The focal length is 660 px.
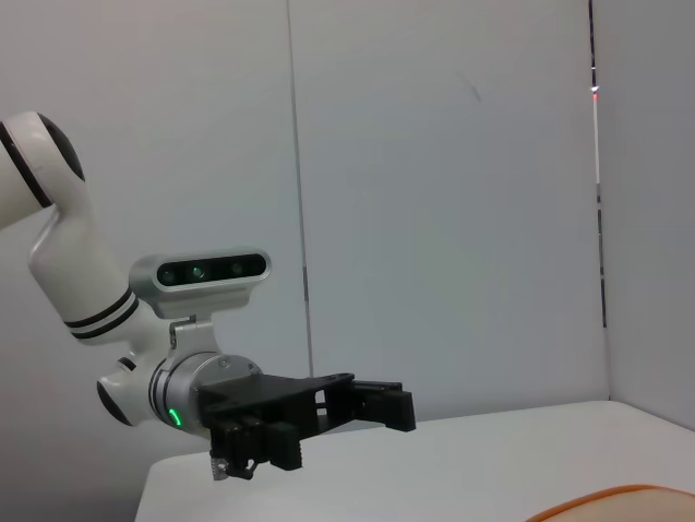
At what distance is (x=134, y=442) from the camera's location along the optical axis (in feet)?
2.654

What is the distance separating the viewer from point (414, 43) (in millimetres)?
850

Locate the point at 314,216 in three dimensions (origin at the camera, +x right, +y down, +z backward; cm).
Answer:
(-4.2, -5.6, -83.9)

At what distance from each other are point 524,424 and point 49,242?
1.963 ft

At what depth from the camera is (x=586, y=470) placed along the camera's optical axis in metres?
0.663

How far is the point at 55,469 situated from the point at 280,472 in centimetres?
29.1

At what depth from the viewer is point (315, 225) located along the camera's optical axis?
0.840m

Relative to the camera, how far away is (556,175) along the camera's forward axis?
0.890 metres

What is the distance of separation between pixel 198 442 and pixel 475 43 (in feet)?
2.032

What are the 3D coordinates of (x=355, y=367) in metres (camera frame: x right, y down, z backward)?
(0.010, 0.139, -0.861)

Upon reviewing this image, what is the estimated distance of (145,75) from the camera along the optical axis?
2.610 ft

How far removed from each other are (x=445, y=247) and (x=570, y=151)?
21.4cm

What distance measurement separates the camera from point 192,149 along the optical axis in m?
0.808

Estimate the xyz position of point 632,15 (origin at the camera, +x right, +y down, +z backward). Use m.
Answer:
(0.345, -0.297, -0.807)

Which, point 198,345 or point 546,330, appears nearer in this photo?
point 198,345

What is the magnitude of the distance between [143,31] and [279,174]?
229mm

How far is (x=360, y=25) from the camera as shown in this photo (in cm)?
83.5

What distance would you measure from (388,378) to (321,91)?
0.380 meters

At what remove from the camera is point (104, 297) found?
18.91 inches

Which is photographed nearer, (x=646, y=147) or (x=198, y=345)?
(x=198, y=345)

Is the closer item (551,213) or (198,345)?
(198,345)
